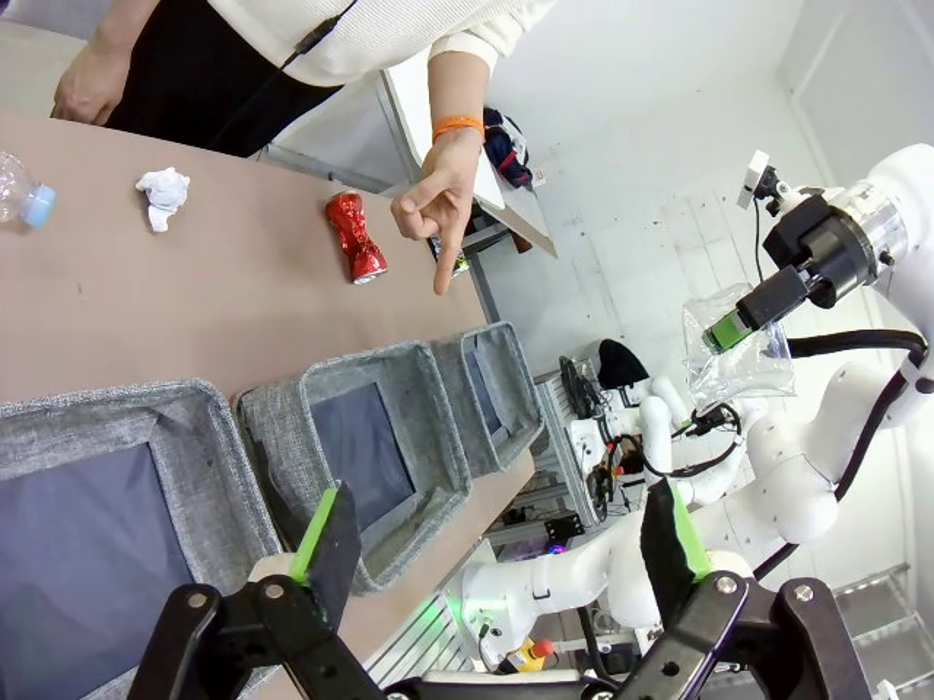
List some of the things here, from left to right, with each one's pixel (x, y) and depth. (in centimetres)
- crumpled white paper: [165, 190], 41.9 cm
- gray fabric storage bin: [187, 432], 38.7 cm
- gray fabric storage bin: [280, 433], 44.1 cm
- crushed red soda can: [345, 212], 69.9 cm
- gray fabric storage bin: [488, 381], 102.5 cm
- clear plastic bag: [762, 365], 38.8 cm

